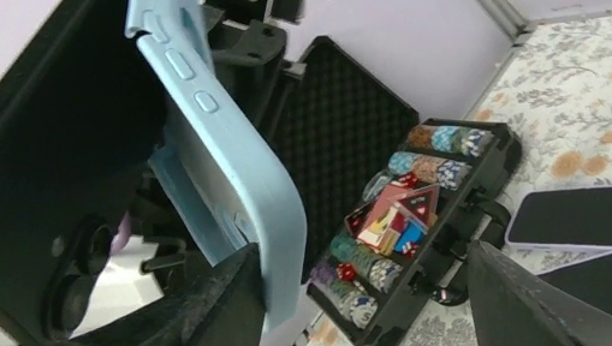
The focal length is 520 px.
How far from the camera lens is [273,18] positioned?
13.43 inches

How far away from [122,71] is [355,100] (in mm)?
659

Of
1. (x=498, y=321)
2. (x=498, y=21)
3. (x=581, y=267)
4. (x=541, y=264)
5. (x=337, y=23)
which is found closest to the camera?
(x=498, y=321)

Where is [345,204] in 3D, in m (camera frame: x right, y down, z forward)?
(0.064, 0.050, 0.808)

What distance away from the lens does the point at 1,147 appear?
125mm

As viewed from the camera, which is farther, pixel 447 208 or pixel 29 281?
pixel 447 208

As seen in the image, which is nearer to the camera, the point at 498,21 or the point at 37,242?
the point at 37,242

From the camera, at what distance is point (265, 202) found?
12.7 cm

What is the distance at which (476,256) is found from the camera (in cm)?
13.2

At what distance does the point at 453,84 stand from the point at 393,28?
150 millimetres

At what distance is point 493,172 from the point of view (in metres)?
0.625

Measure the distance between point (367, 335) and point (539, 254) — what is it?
218 millimetres

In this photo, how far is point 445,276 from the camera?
603 millimetres

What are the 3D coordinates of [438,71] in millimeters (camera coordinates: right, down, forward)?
(232, -177, 889)

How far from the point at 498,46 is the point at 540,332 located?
0.926 metres

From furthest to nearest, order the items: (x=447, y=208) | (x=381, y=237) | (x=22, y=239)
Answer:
(x=381, y=237) > (x=447, y=208) > (x=22, y=239)

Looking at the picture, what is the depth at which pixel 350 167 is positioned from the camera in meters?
0.807

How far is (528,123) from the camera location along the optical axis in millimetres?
682

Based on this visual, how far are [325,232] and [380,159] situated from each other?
0.144 metres

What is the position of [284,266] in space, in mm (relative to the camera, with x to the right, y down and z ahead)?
(-5, 24, 135)

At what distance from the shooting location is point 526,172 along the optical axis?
0.626 m

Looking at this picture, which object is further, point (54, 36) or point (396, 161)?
point (396, 161)

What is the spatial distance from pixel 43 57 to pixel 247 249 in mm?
68
